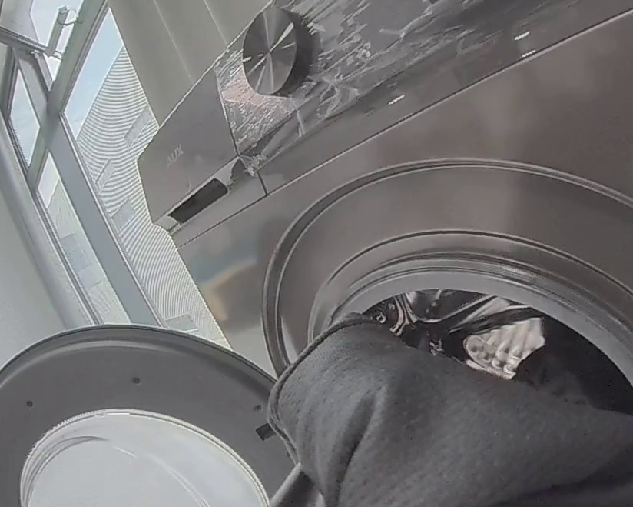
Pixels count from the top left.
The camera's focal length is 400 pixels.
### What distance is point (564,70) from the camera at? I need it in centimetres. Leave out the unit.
16.1

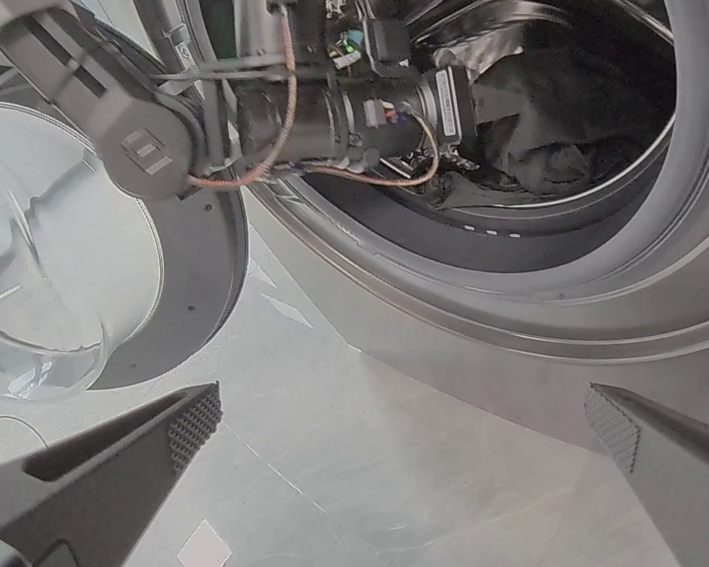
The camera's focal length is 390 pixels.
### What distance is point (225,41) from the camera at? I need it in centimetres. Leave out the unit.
24.4

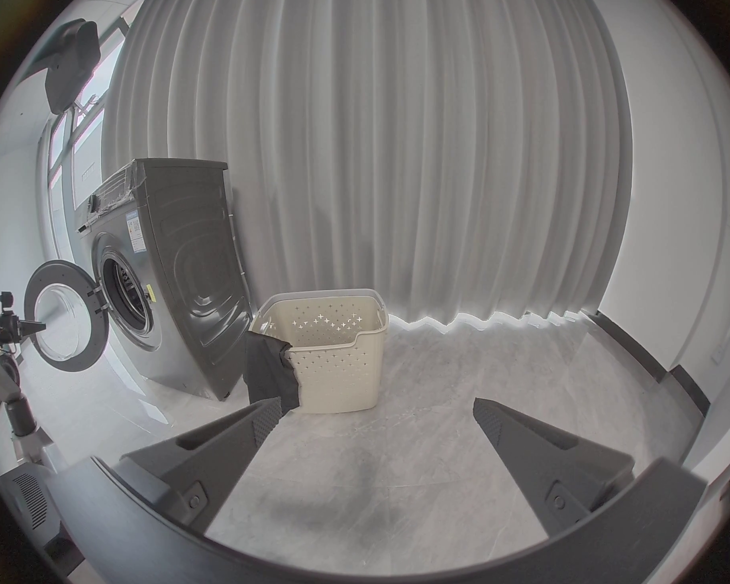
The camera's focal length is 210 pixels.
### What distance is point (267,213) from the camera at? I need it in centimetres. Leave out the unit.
91.0

